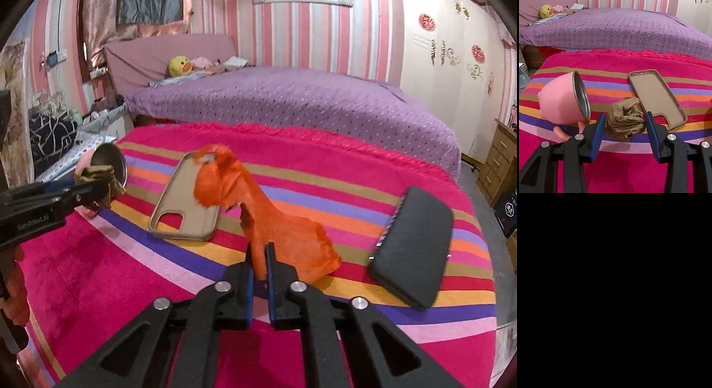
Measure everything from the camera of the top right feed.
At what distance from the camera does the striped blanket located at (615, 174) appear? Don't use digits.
Thirteen centimetres

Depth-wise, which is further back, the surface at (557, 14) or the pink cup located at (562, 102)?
The surface at (557, 14)

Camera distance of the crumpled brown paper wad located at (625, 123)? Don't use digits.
Ten centimetres

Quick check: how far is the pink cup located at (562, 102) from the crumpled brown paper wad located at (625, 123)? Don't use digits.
Nine centimetres

